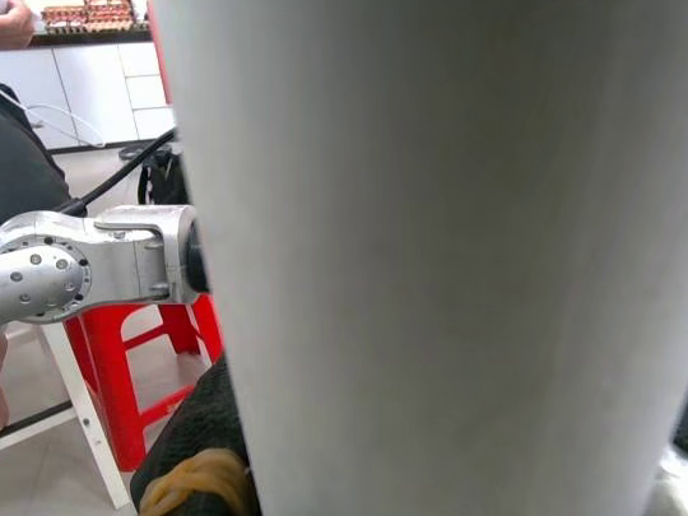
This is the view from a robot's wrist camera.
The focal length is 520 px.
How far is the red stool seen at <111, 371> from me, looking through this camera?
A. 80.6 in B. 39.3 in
B. 39.3 in
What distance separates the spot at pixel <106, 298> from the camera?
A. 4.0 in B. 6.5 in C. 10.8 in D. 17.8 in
C. 10.8 in
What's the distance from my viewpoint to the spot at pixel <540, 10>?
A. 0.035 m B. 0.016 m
A. 0.035 m
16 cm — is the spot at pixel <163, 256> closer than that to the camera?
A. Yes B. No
B. No
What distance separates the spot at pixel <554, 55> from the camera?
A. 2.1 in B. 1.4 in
B. 1.4 in
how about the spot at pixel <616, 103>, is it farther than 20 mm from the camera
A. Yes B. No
A. Yes
